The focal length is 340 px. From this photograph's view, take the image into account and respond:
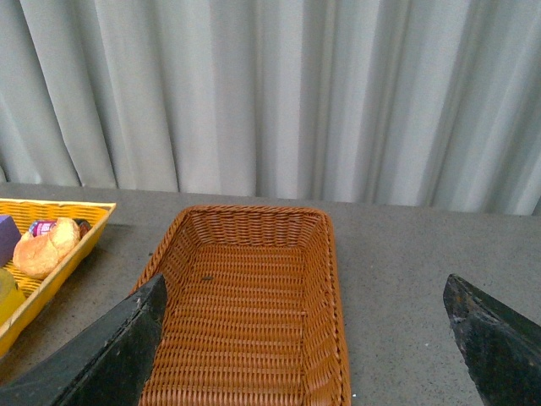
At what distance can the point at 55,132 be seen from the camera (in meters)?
0.690

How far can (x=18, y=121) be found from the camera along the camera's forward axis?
67.1cm

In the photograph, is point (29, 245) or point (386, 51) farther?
point (386, 51)

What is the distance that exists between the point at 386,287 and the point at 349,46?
40.9 cm

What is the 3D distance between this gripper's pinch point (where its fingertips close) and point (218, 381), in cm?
30.4

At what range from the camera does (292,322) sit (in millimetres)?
417

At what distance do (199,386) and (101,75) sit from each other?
1.890 ft

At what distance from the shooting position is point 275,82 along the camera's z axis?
61.6cm

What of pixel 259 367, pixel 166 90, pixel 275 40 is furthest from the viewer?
pixel 166 90

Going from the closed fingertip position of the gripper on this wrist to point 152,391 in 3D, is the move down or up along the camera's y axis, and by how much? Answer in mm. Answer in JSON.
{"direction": "down", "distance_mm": 165}

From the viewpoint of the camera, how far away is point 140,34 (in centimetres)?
56.6

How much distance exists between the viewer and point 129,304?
82 mm

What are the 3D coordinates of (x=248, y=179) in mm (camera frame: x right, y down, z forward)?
(-47, -58, 721)

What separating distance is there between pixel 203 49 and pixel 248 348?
0.480m

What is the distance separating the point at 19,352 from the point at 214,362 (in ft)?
0.779

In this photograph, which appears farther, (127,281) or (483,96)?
(483,96)

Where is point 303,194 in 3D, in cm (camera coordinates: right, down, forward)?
(7.1, -2.8, 73.1)

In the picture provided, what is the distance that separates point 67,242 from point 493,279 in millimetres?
637

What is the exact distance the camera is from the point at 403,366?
0.380 meters

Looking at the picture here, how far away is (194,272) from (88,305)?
15.0 cm

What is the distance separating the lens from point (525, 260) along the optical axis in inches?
21.50

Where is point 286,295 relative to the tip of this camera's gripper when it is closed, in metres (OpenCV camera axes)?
(0.012, 0.098, 0.357)

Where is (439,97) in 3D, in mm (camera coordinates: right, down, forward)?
(295, -192, 587)

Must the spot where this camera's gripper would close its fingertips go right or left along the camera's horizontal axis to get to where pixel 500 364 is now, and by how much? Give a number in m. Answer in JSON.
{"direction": "right", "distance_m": 0.046}

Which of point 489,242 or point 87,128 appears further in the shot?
point 87,128

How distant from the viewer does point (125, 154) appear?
70.9cm

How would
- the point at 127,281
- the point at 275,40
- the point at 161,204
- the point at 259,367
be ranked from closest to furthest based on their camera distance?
1. the point at 259,367
2. the point at 127,281
3. the point at 275,40
4. the point at 161,204
